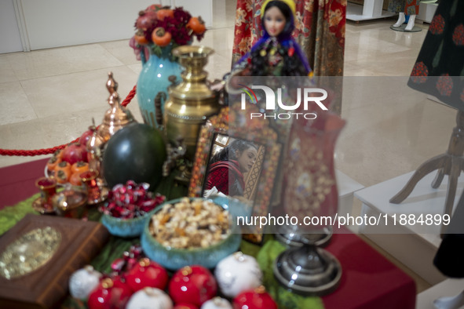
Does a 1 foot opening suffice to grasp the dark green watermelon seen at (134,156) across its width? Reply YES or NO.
YES.
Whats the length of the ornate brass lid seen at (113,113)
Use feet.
0.6
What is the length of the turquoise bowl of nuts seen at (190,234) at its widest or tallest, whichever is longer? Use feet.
0.7
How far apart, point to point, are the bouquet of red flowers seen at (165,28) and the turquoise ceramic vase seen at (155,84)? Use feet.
0.5
